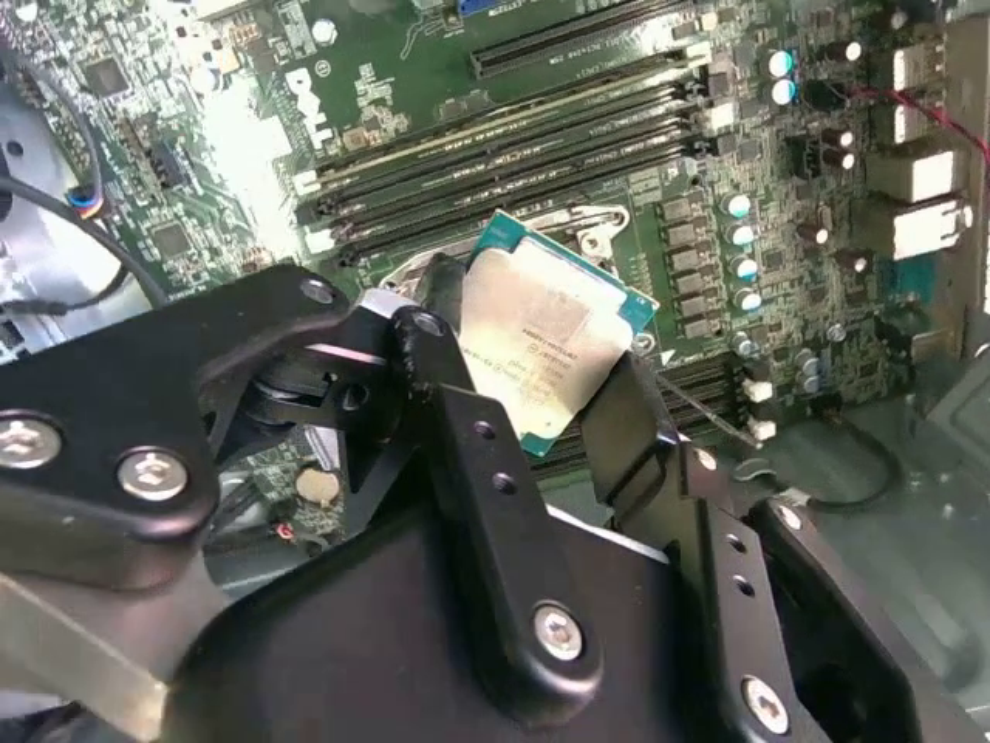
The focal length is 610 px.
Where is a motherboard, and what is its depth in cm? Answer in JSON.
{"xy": [740, 155], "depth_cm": 23.3}
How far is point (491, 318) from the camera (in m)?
0.143
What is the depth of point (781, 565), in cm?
10.5
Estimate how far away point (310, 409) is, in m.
0.103
